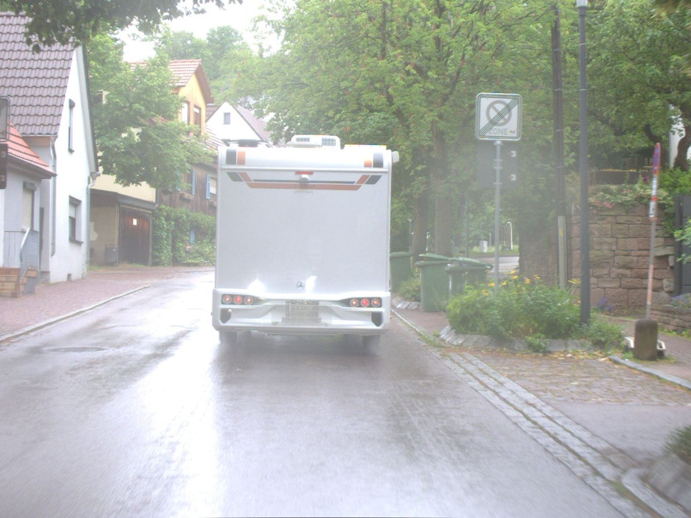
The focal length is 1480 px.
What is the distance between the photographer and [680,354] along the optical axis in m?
19.2

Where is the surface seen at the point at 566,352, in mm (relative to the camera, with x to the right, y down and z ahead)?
(2883, 1203, 19329)

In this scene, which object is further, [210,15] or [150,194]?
[150,194]

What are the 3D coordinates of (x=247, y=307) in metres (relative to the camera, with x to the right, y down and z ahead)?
(-1.20, 0.59, 18.08)

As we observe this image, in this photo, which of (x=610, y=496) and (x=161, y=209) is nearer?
(x=610, y=496)

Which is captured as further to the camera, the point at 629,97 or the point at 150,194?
the point at 150,194

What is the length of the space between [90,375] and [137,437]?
4648 mm

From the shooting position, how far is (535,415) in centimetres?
1279

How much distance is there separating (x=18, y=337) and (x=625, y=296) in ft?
43.3

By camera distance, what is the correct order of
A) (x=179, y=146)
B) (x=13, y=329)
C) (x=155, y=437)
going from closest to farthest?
(x=155, y=437) < (x=13, y=329) < (x=179, y=146)

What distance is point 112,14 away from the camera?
60.3 feet

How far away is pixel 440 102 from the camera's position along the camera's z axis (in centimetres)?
3121

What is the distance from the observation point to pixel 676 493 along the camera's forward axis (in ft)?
28.3

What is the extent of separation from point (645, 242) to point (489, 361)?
1188cm

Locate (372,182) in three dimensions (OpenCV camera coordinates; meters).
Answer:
(0.32, -0.93, 18.11)

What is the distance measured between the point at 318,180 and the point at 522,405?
17.8ft

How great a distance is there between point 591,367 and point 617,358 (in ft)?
3.38

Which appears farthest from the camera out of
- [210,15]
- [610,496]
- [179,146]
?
[179,146]

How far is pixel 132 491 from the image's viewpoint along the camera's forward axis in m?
8.81

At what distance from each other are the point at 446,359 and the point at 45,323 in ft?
26.9

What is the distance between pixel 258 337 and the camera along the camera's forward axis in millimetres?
18129

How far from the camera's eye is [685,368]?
1729 centimetres

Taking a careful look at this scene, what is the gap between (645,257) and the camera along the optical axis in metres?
29.5
